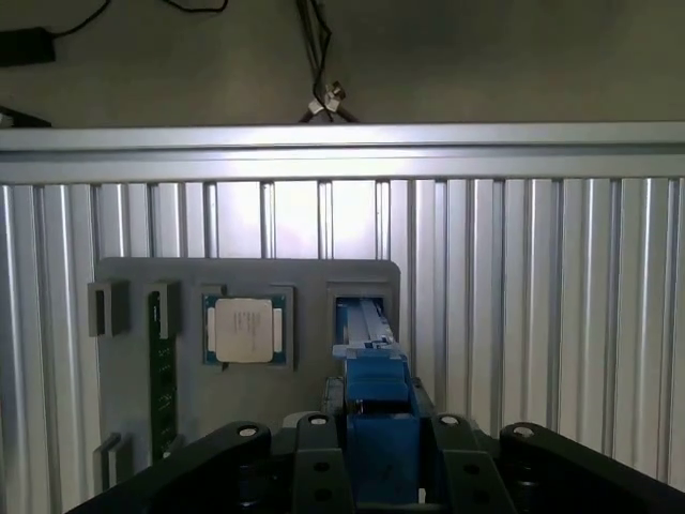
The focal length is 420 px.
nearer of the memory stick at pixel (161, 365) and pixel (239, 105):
the memory stick at pixel (161, 365)
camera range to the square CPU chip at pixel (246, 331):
10.7 inches
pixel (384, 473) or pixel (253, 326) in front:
pixel (384, 473)
